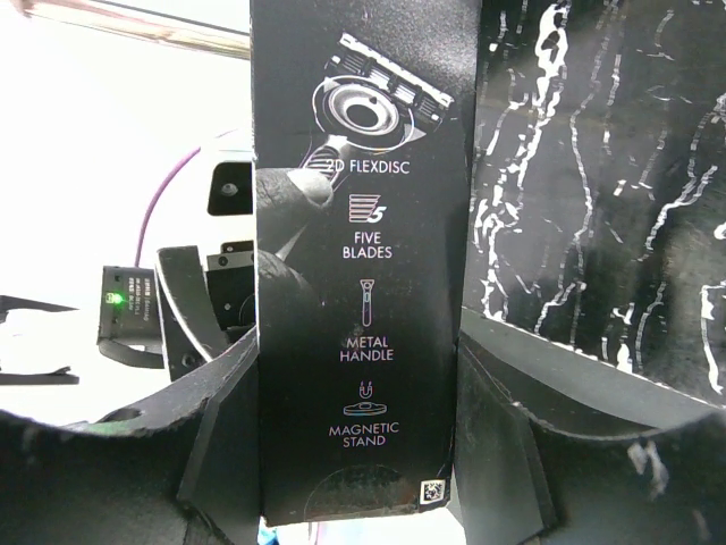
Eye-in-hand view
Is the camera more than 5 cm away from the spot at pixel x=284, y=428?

Yep.

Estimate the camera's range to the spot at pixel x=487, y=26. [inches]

About 13.1 in from the camera.

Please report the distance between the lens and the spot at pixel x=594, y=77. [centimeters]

About 24.0 cm.

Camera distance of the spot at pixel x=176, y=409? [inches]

The depth is 3.0 in.

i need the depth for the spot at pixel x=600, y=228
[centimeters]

About 23.4 cm.

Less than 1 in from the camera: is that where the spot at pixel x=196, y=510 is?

Nope.

